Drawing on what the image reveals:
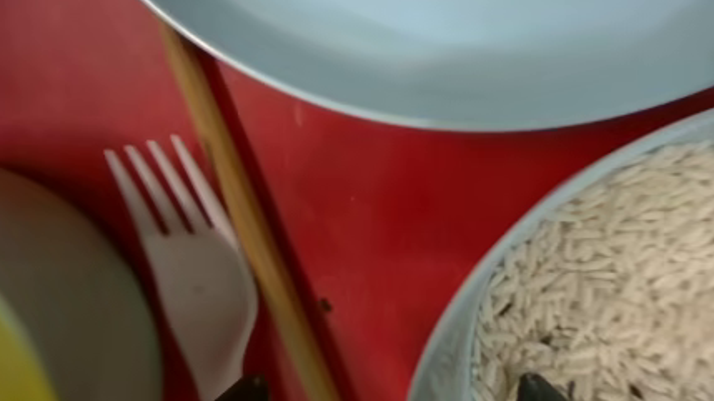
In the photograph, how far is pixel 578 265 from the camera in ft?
0.352

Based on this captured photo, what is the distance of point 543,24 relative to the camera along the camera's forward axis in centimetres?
10.5

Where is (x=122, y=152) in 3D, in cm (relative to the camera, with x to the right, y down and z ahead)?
(-5.8, -1.2, 13.7)

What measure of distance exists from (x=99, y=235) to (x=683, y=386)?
141mm

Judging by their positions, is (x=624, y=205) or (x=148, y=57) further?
(x=148, y=57)

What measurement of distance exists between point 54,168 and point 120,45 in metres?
0.038

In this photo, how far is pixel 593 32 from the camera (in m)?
0.103

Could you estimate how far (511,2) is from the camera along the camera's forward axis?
10.6cm

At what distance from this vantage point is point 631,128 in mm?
109

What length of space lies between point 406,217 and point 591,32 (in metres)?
0.055

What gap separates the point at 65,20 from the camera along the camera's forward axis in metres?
0.133

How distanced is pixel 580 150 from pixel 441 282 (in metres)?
0.043

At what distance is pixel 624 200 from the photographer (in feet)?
0.340

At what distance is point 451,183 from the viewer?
0.396 feet

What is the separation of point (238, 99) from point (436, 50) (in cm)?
4.7

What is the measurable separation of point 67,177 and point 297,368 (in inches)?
3.01

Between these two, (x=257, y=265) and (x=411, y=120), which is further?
(x=257, y=265)

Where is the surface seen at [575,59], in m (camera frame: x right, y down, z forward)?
(0.043, -0.028, 0.104)

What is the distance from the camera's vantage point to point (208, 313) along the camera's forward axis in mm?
139

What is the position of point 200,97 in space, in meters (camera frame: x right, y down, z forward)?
(-0.035, -0.024, 0.125)
